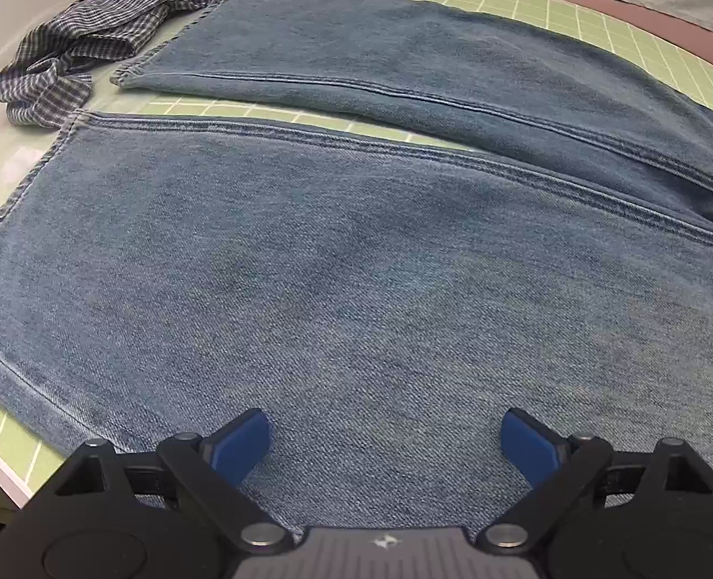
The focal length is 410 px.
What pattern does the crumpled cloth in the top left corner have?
It has a small dark and light checked pattern.

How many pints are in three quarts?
Six pints

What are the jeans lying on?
A green mat with pale grid lines

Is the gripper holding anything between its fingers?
No, its fingers are open with nothing gripped between them.

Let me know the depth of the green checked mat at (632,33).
35.5 cm

